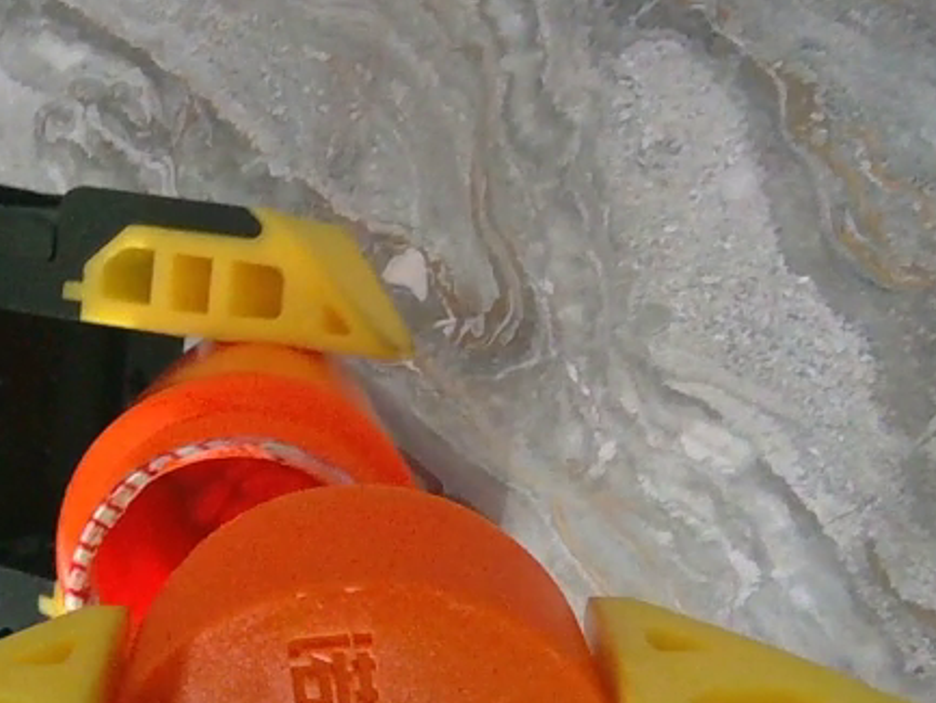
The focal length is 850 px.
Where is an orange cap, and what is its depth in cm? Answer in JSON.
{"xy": [357, 673], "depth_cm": 7.4}
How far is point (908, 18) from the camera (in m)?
0.273
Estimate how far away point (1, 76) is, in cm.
45.2
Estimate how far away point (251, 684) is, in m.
0.074
